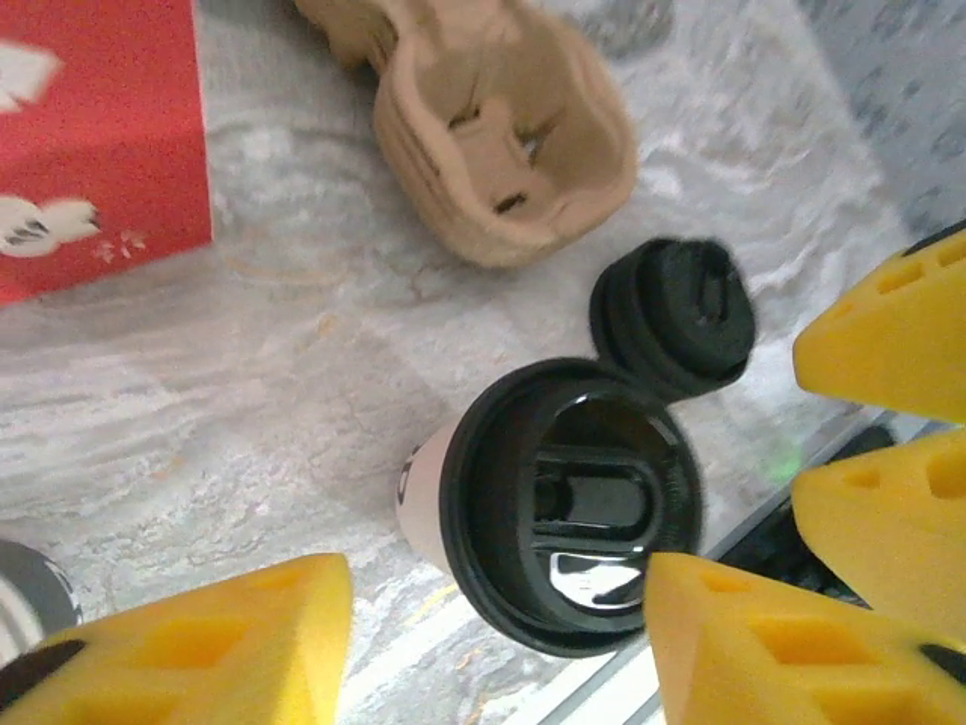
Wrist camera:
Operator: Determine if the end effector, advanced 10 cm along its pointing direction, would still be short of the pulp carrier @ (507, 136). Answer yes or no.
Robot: Yes.
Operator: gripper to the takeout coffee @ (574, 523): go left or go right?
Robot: Right.
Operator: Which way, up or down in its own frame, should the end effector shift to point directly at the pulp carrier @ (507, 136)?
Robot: Up.
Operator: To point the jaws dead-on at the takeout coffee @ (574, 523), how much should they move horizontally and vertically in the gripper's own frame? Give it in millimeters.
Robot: Right 21 mm, down 38 mm.
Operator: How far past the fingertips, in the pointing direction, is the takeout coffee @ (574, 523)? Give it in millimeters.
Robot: Approx. 59 mm.
